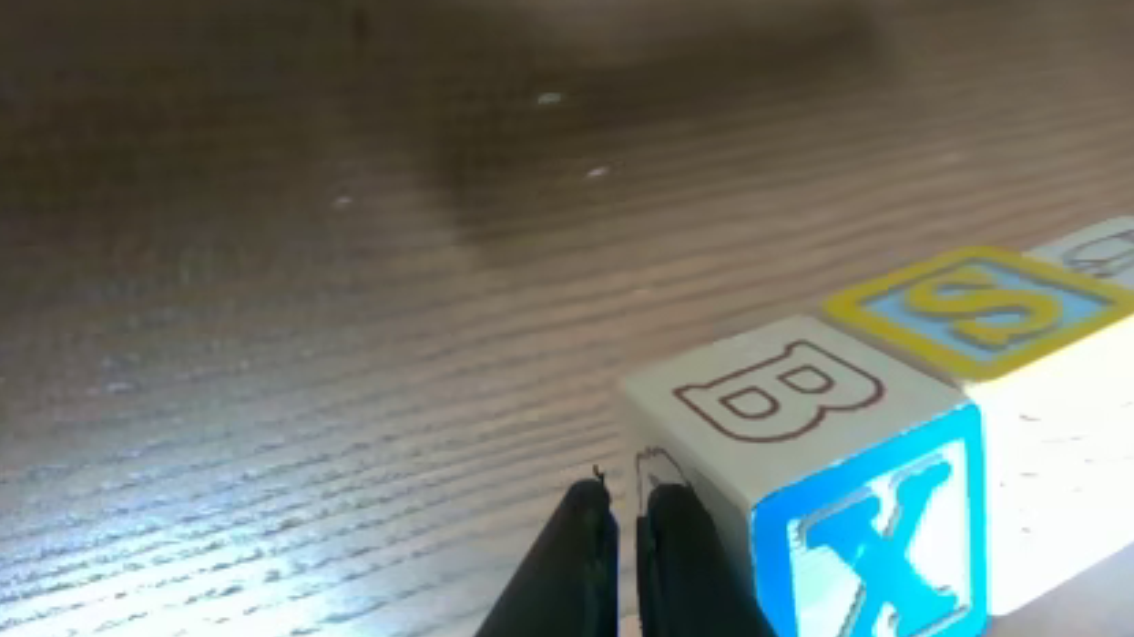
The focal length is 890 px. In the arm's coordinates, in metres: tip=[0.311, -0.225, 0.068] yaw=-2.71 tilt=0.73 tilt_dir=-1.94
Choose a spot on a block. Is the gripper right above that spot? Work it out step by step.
Block: at (823, 444)
Where the gripper would land: (395, 411)
Gap right in the image ≈ 0.013 m
Gap up in the image ≈ 0.011 m, ignoring height (the point only appears below the landing spot because of the viewpoint)
Image right, in the arm's axes = (cos(yaw), sin(yaw)) = (cos(-2.71), sin(-2.71)) = (-0.908, -0.418)
Image up, in the arm's axes = (-sin(yaw), cos(yaw)) = (0.418, -0.908)
Move = gap right × image right + gap up × image up = 0.013 × (-0.908, -0.418) + 0.011 × (0.418, -0.908) = (-0.007, -0.015) m
New position = tip + move = (0.311, -0.225) + (-0.007, -0.015) = (0.304, -0.240) m
Length of the move = √((-0.007)² + (-0.015)²) = 0.017 m
Lined up (within 0.02 m)? 0.017 < 0.02, so yes
